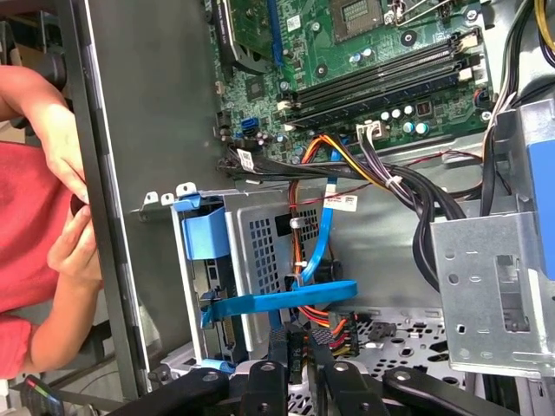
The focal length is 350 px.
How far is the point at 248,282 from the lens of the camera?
0.725ft

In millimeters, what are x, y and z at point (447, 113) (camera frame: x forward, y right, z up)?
(258, 129, 74)

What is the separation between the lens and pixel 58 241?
0.466 meters

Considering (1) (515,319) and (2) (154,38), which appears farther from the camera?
(2) (154,38)

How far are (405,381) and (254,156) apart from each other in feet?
0.654

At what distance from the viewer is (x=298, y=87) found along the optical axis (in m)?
0.320

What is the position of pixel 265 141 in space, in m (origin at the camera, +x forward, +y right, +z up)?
(0.339, -0.009, 0.069)

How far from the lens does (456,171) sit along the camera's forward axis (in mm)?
269

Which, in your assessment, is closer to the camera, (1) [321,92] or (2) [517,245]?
(2) [517,245]

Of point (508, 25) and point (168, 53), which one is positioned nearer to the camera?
point (508, 25)

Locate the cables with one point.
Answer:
[399, 185]

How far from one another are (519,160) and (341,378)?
0.111 meters

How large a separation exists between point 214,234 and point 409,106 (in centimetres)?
17.7

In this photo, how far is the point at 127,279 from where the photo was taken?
0.238m

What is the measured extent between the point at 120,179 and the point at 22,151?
1.956 feet

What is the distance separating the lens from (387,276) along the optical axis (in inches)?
12.29

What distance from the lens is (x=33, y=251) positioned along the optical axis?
25.94 inches

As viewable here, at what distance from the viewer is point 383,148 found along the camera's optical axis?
0.286 metres
